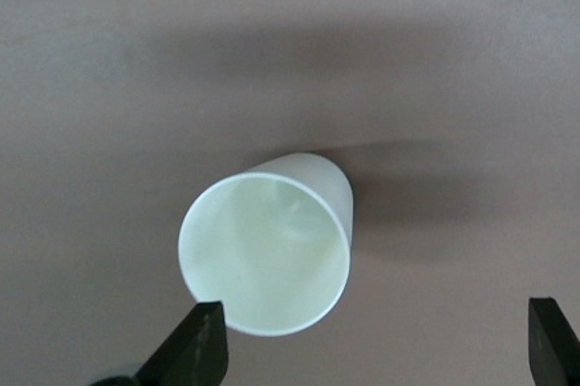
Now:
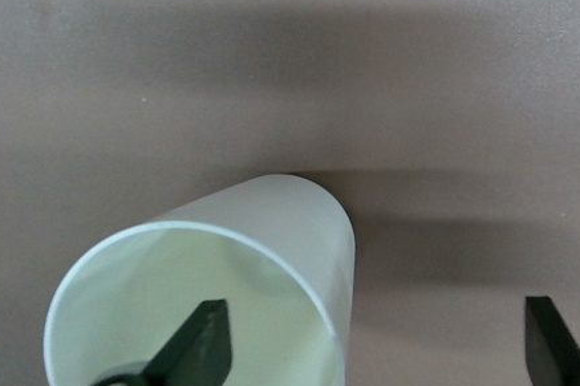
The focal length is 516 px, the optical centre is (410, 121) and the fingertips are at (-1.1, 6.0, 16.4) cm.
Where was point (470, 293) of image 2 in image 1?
[436, 225]
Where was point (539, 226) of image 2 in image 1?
[482, 174]
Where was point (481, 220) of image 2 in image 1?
[441, 174]
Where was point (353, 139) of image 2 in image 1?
[348, 125]
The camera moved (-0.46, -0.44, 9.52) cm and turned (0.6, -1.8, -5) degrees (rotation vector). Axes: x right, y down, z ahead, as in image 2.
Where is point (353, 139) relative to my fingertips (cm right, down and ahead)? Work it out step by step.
In image 1: (348, 125)
Lens distortion: small, but there's too little parallax to triangulate reliably
Depth ≈ 19.8 cm
Right of the camera = (x − centre x) × depth / focal length = (353 − 410) × 19.8 / 516 = -2.2 cm
Down from the camera = (y − centre y) × depth / focal length = (139 − 121) × 19.8 / 516 = 0.7 cm
Offset = (right, down, depth) − fingertips = (-2.2, 0.7, 19.8) − (-1.1, 6.0, 16.4) = (-1.1, -5.3, 3.4) cm
Would closing now pinch that exact spot? no
